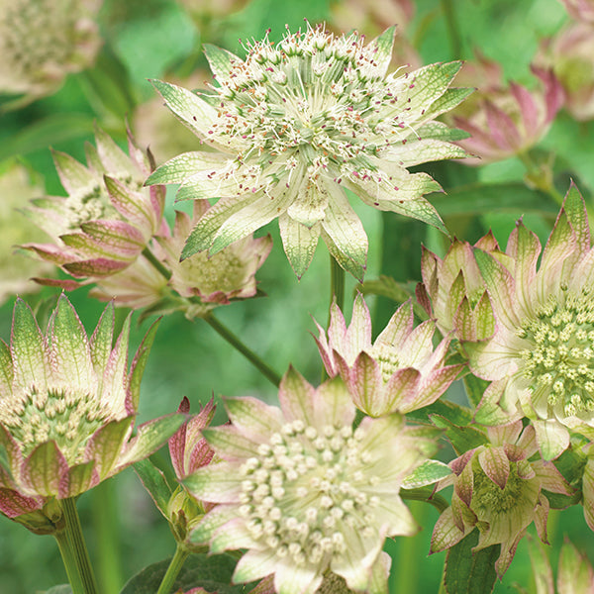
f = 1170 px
deeper object, the flower center dome seen at 308,491 vs the green stem seen at 243,348	The green stem
width of the flower center dome seen at 308,491 in scene	0.015 m
width of the astrantia flower seen at 312,143	0.030 m
the flower center dome seen at 308,491 to the astrantia flower seen at 312,143 dist	0.044 m
